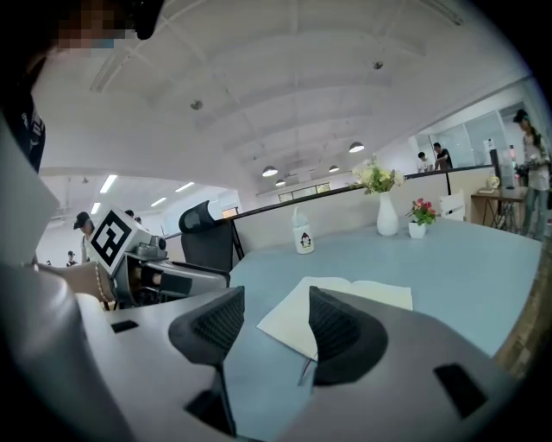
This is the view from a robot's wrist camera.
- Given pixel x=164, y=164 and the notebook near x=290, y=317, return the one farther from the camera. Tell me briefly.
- As for pixel x=164, y=164 and the notebook near x=290, y=317, the farther away is pixel x=164, y=164.
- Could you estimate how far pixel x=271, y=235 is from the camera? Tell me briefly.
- The camera is separated from pixel x=271, y=235 by 82 cm.
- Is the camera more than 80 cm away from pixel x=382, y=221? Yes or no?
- no
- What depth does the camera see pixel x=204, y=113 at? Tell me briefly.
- Pixel x=204, y=113 is at a depth of 233 cm.
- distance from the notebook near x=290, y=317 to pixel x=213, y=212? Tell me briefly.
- Going straight from the notebook near x=290, y=317 to pixel x=213, y=212 covers 569 cm.
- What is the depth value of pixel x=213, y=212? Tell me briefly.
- Looking through the camera, pixel x=213, y=212 is about 522 cm away.
